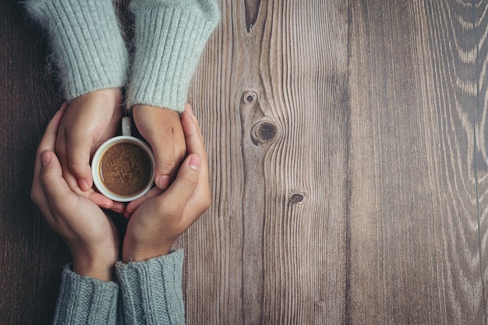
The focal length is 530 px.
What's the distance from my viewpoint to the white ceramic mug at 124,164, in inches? About 21.6 inches.
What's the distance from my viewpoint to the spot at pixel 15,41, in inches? About 23.2 inches.
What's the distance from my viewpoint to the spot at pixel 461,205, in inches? About 23.7 inches.
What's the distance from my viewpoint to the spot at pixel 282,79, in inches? About 23.6 inches.
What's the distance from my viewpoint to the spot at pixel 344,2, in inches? About 24.1 inches.
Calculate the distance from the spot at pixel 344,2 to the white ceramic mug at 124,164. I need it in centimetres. About 30.8 centimetres.
